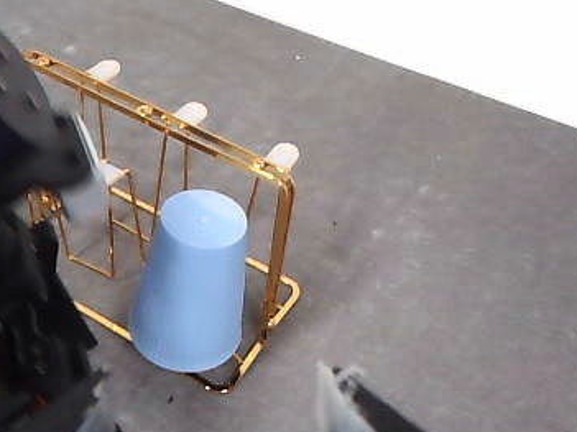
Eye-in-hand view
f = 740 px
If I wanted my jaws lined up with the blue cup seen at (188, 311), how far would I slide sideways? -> Left by 27 millimetres
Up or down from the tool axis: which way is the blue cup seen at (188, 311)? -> Down
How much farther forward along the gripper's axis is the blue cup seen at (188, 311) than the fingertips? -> 313 millimetres
